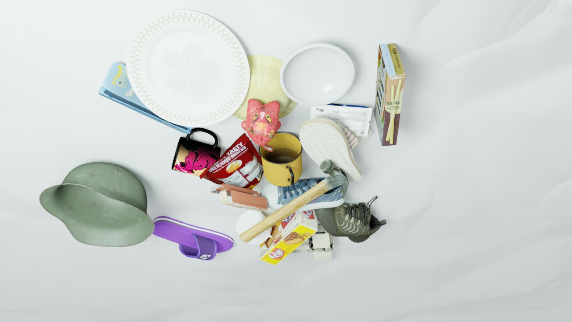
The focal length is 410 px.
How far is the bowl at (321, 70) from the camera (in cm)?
82.7
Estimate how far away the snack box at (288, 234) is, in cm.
121.0
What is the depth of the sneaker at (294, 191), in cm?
109.2
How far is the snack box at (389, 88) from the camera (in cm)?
84.2
